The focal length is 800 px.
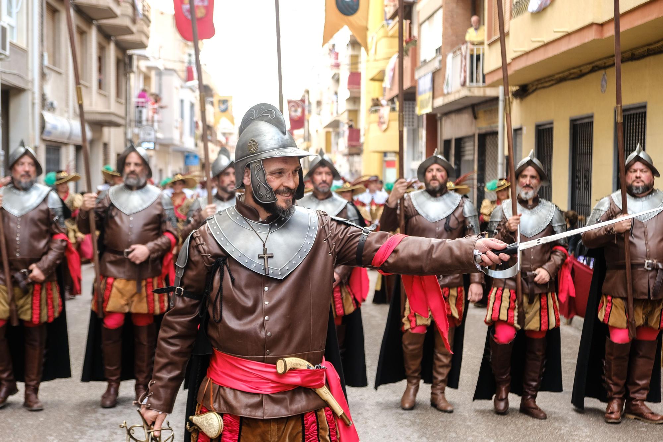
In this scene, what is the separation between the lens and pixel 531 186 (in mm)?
6125

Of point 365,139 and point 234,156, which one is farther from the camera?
point 365,139

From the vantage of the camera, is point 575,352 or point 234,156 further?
point 575,352

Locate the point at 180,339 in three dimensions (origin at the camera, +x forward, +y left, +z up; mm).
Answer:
(3365, 637, -499)

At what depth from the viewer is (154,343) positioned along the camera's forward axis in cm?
645

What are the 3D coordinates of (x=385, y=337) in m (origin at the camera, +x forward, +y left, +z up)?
(6.41, -0.43, -0.94)

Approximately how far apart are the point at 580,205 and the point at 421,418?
23.6 feet

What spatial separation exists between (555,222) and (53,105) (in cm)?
1517

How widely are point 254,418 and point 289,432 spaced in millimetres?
165

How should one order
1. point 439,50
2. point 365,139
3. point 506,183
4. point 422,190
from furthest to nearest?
point 365,139
point 439,50
point 506,183
point 422,190

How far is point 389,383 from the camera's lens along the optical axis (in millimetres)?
6602

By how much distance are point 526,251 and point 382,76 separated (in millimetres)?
23959

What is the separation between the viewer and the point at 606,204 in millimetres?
5773

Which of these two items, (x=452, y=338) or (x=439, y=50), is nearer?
(x=452, y=338)

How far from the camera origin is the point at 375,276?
15.2 m

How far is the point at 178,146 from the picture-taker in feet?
147

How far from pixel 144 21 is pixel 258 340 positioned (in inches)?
1000

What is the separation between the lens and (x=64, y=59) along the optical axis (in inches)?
782

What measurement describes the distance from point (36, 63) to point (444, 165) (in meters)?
13.3

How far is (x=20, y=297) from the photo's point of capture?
20.0 feet

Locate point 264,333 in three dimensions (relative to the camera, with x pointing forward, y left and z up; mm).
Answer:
(3211, 268, -454)

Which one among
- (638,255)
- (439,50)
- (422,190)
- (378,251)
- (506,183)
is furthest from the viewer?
(439,50)

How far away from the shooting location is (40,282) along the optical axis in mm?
6137
